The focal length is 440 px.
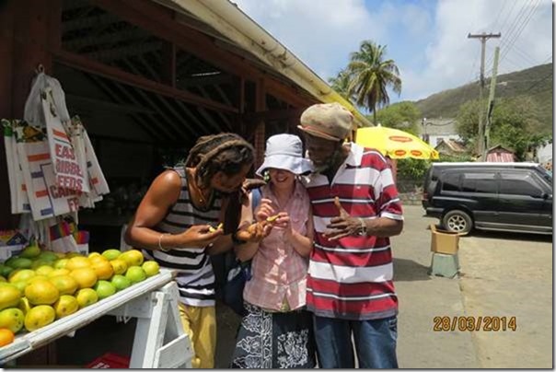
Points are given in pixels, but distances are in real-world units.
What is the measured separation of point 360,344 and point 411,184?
21.1 meters

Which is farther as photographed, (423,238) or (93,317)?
(423,238)

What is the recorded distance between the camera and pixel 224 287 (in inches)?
88.2

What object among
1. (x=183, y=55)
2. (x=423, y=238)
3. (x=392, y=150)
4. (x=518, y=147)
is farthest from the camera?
(x=518, y=147)

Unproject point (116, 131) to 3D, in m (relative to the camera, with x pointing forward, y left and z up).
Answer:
(8.74, 3.23, 1.09)

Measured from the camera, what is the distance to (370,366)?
79.8 inches

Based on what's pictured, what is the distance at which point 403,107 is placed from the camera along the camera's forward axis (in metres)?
66.1

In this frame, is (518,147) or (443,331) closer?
(443,331)

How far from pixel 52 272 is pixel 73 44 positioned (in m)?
4.17

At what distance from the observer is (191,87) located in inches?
259

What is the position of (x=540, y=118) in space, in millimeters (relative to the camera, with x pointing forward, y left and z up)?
(74812, -44937, 11569)

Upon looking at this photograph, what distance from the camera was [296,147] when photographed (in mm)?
2025

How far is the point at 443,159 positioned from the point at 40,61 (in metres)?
28.4

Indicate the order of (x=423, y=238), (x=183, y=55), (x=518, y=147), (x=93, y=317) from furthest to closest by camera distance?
1. (x=518, y=147)
2. (x=423, y=238)
3. (x=183, y=55)
4. (x=93, y=317)

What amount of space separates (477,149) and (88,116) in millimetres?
37657

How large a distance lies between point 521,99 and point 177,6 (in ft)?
177

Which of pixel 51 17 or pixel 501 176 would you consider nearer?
pixel 51 17

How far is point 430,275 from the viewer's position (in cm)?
709

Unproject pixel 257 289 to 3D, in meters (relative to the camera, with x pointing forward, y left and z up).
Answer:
(2.09, 0.10, -0.50)

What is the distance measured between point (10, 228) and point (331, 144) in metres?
1.65

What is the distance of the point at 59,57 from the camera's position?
2471mm

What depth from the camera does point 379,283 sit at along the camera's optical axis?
2023mm

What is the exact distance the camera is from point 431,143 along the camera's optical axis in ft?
210
